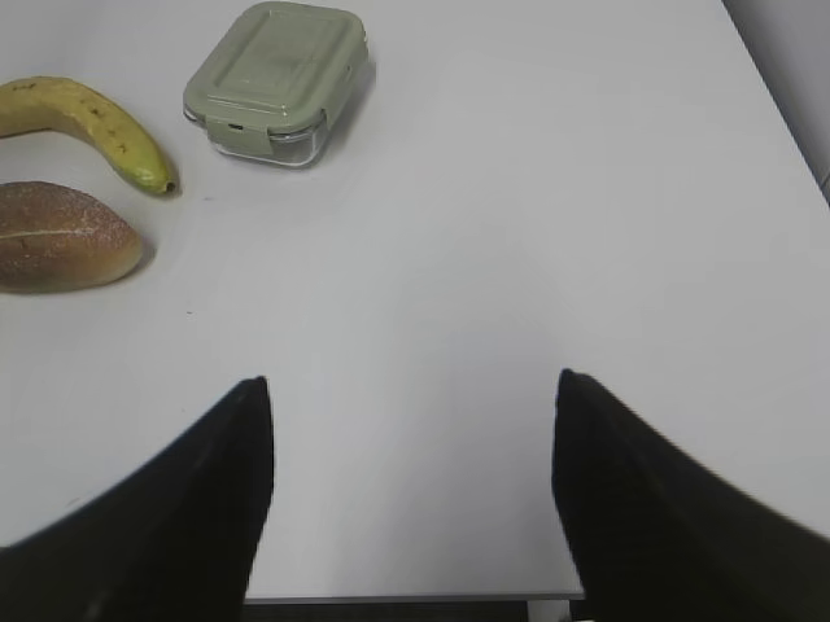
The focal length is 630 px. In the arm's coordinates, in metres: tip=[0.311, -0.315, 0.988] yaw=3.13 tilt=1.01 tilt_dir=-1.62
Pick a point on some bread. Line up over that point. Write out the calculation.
Bread: pixel (65, 236)
Spot straight below the gripper: (375, 597)
Gap right in the image: about -0.188 m
Gap up in the image: about 0.193 m
Image right, in the arm's axes = (cos(yaw), sin(yaw)) = (cos(3.13), sin(3.13)) = (-1.000, 0.012)
Image up, in the arm's axes = (-sin(yaw), cos(yaw)) = (-0.012, -1.000)
Move = gap right * image right + gap up * image up = -0.188 * (-1.000, 0.012) + 0.193 * (-0.012, -1.000) = (0.186, -0.195) m
New position = tip + move = (0.311, -0.315) + (0.186, -0.195) = (0.497, -0.510) m
Length of the move = sqrt(0.186^2 + (-0.195)^2) = 0.269 m
Lined up before moving (within 0.02 m)? 0.269 >= 0.02, so no
